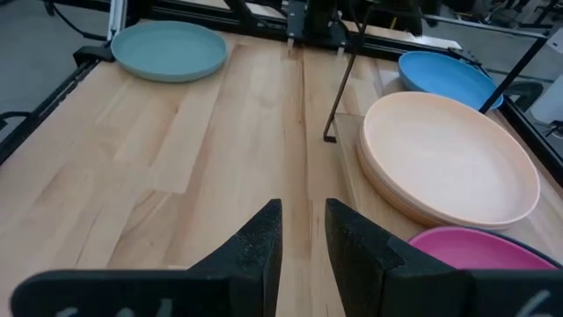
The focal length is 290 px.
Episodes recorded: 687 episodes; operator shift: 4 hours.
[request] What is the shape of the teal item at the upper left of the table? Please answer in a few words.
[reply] Round and fairly flat.
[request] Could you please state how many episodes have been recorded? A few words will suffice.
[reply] 687 episodes.
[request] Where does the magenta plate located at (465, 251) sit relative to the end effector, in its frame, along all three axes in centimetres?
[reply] 14.7 centimetres to the right, 10.1 centimetres down, 10.3 centimetres forward
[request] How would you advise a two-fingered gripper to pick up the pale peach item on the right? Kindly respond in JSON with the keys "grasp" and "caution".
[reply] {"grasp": "Pinch the rim with one finger on the inside and one on the outside, then lift slowly.", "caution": "Keep it level and avoid striking the neighbouring items."}
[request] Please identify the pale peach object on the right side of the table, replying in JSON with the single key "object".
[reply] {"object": "plate"}
